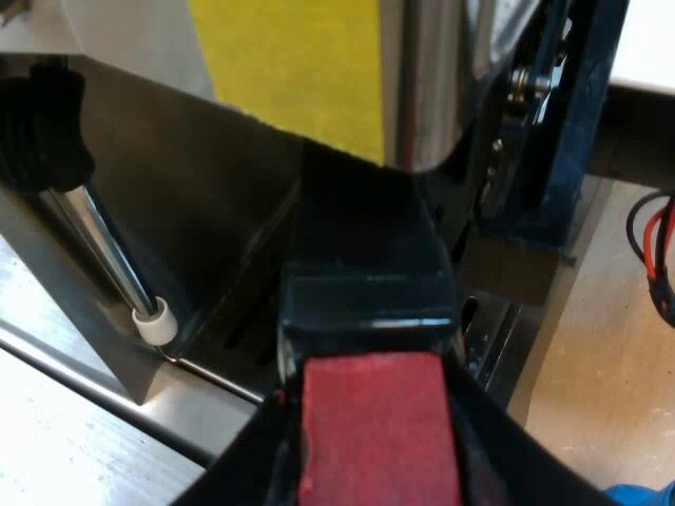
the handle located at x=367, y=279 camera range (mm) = 90
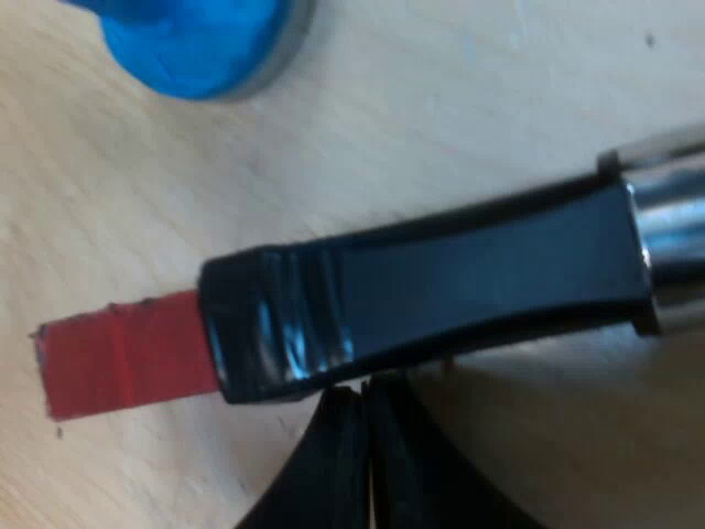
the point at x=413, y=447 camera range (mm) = 88
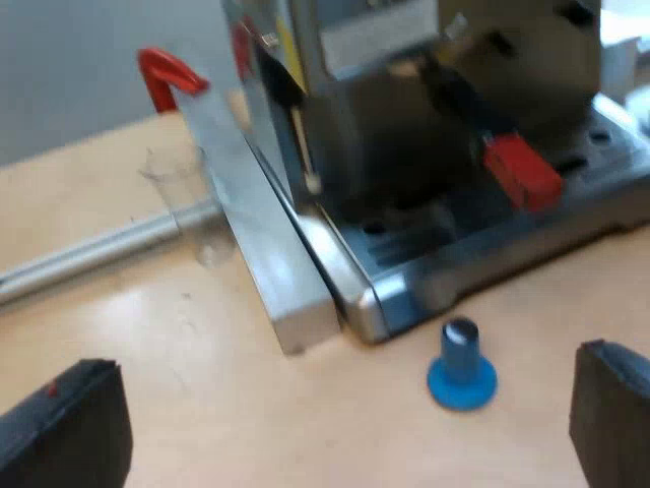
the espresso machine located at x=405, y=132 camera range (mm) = 538
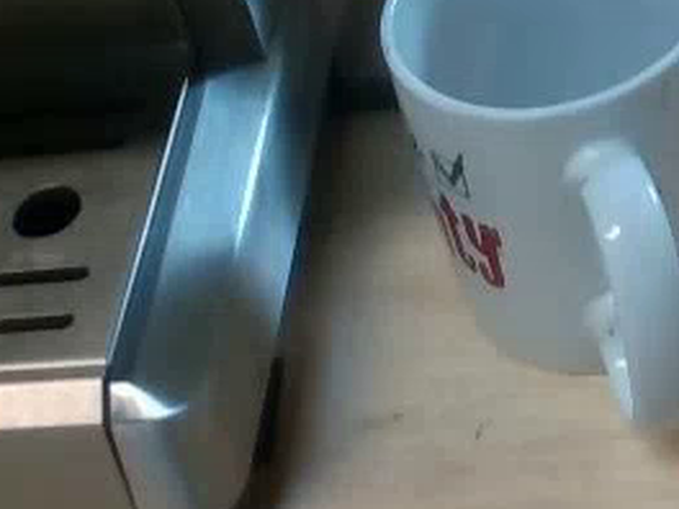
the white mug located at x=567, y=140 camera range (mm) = 356
